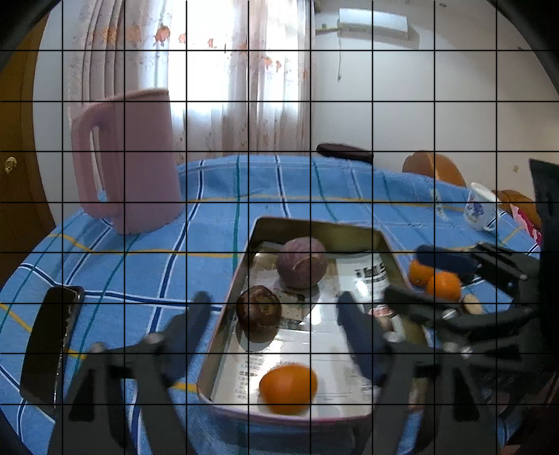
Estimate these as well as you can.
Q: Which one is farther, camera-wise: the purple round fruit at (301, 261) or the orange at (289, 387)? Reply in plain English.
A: That would be the purple round fruit.
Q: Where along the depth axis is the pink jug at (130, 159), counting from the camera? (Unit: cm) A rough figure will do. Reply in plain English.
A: About 23 cm from the camera.
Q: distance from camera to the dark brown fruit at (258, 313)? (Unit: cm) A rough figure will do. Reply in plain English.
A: It's about 15 cm away.
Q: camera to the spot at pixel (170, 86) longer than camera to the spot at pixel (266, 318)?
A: yes
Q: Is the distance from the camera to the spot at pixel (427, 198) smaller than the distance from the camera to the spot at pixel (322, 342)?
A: no
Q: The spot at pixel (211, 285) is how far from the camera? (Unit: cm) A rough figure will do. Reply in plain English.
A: About 21 cm from the camera.
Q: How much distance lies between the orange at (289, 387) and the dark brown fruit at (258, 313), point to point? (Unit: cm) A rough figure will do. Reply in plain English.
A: Estimated: 6 cm.
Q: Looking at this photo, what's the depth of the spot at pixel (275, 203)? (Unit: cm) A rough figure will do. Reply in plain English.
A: Estimated at 37 cm.
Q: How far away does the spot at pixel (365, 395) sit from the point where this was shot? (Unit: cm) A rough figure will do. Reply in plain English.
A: The camera is 12 cm from the spot at pixel (365, 395).
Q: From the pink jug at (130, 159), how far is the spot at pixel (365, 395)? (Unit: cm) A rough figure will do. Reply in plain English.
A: Looks like 37 cm.
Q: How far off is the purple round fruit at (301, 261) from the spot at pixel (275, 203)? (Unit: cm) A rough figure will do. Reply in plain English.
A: Roughly 20 cm in a straight line.
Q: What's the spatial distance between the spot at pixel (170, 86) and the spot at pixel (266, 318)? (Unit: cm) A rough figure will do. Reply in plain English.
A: My estimate is 109 cm.
